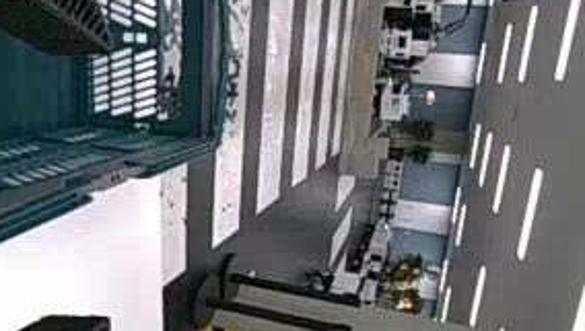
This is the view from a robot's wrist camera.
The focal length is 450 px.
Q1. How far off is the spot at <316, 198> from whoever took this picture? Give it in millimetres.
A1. Roughly 5427 mm.

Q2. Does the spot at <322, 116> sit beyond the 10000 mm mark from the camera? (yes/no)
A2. no

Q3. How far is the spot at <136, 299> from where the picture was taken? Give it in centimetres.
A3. Depth: 60.6 cm.

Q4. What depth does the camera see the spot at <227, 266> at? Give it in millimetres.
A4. Somewhere near 2913 mm.

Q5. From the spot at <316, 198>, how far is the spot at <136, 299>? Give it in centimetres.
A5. Roughly 485.1 cm.

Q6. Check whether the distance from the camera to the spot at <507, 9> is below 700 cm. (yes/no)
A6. no

